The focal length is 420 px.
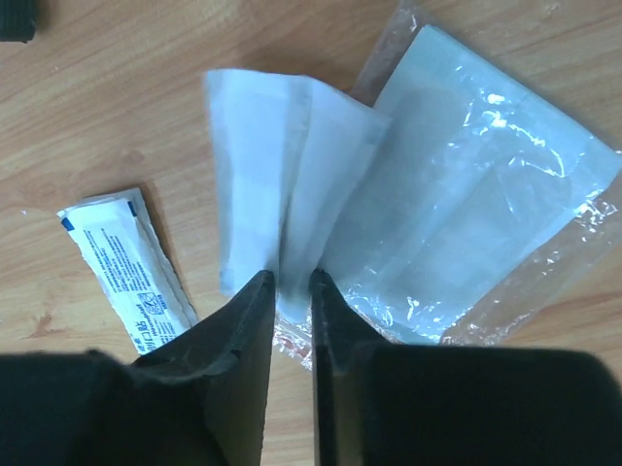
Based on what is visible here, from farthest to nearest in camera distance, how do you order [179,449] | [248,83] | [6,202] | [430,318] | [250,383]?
1. [6,202]
2. [430,318]
3. [248,83]
4. [250,383]
5. [179,449]

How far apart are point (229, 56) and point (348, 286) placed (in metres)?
0.086

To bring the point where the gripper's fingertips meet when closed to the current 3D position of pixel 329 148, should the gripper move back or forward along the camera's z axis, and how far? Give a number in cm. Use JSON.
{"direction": "back", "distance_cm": 2.1}

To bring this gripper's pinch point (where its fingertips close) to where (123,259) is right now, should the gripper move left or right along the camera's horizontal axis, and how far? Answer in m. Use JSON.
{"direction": "left", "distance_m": 0.065}

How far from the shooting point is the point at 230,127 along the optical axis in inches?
5.30

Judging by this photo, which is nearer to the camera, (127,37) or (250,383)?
(250,383)

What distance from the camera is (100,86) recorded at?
0.142 metres

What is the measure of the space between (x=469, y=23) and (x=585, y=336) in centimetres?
10.9

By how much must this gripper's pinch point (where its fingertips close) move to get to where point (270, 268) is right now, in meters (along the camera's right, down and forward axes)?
(-0.007, -0.004, 0.002)

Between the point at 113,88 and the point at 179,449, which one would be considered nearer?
the point at 179,449

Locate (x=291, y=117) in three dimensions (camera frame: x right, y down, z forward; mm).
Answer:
(-6, -35, 127)

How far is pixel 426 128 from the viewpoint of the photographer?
11.9 centimetres

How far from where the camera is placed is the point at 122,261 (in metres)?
0.162

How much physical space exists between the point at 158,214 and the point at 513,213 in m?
0.123

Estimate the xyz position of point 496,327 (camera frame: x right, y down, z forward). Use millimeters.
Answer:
(66, 34, 148)

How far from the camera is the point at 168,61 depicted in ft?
0.437

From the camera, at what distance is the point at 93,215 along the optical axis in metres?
0.155

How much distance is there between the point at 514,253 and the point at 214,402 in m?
0.107

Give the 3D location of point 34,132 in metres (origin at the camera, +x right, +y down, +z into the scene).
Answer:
(-0.105, -0.038, 0.156)

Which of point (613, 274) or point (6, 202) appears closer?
point (613, 274)

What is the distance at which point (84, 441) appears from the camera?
3.0 cm

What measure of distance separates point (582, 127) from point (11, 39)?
0.172 metres

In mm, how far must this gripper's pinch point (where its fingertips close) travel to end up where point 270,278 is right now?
15

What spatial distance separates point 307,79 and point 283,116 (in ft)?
0.045

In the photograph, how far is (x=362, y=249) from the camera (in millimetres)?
143

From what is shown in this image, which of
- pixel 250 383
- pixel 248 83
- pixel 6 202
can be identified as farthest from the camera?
pixel 6 202

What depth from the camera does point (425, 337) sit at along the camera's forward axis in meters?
0.151
